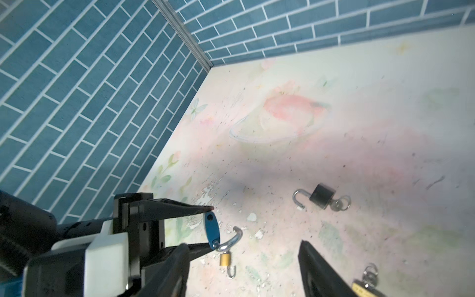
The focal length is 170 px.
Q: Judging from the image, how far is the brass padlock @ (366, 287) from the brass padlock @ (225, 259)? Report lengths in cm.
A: Measured point to point, the brass padlock @ (366, 287) and the brass padlock @ (225, 259) are 22.7 cm apart.
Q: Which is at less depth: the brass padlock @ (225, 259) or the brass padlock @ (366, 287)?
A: Of the two, the brass padlock @ (225, 259) and the brass padlock @ (366, 287), the one nearest the camera is the brass padlock @ (366, 287).
